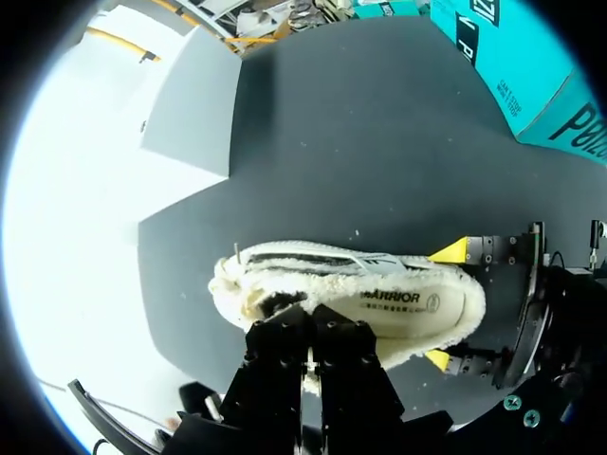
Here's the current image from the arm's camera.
Please identify which of pixel [229, 262] and pixel [293, 116] is nearest the camera. -> Depth-wise, of pixel [229, 262] and pixel [293, 116], the nearer is pixel [229, 262].
What depth would a depth sensor at the camera report for pixel [180, 327]? No need to be exact. -> From the lens, pixel [180, 327] is about 310 millimetres away.
How far away does pixel [293, 135] sit from the point where this was shot? No need to be exact. -> Pixel [293, 135] has a depth from the camera of 228 millimetres.
Which is the more faraway one, pixel [182, 333] or pixel [278, 231]? -> Comparing how far pixel [182, 333] and pixel [278, 231] are from the camera, the farther is pixel [182, 333].
Please compute the straight-line distance between pixel [293, 116] and pixel [229, 262]. No need to be exact. -> The actual distance between pixel [293, 116] and pixel [229, 262] is close to 197 millimetres.
